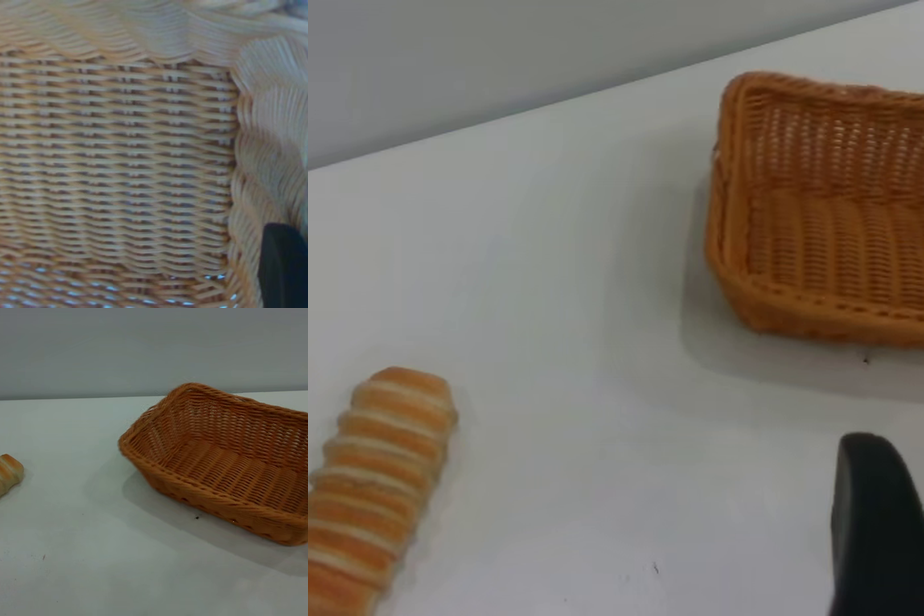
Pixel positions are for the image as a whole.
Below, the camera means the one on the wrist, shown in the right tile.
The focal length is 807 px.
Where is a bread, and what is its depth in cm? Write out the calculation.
Position in the image: (368, 491)
Endpoints: (313, 472), (421, 520)
Size in pixels = √((421 - 313)² + (520 - 472)²) = 118 px
Real size ≈ 6.3 cm
Depth = focal length × real size / size in pixels = 807 × 6.3 / 118 = 43.1 cm
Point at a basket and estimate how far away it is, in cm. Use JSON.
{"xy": [875, 320], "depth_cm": 49.7}
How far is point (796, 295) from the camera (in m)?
0.499
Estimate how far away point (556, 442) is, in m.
0.507
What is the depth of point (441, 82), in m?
0.647
